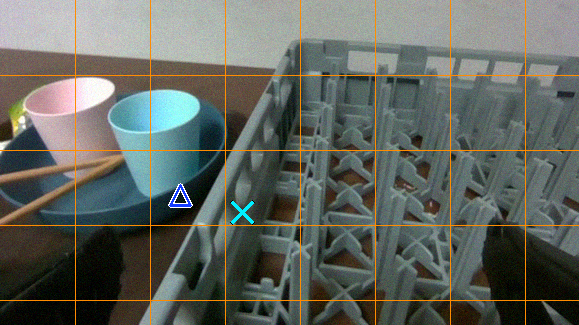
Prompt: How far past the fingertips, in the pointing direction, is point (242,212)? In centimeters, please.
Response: 12.7 cm.

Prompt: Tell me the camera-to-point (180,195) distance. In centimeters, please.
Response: 30.2 cm.

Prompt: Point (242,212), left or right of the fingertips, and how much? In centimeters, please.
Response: Left: 3.6 cm.

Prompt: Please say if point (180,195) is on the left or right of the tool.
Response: Left.

